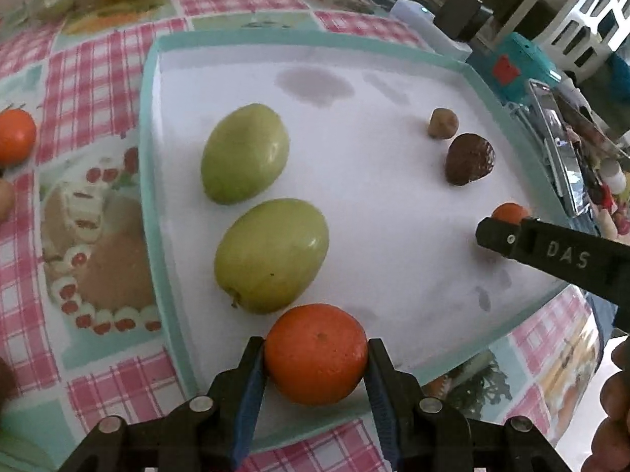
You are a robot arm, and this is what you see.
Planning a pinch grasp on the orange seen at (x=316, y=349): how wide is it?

about 3.6cm

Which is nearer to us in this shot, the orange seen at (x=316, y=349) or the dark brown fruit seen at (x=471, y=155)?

the orange

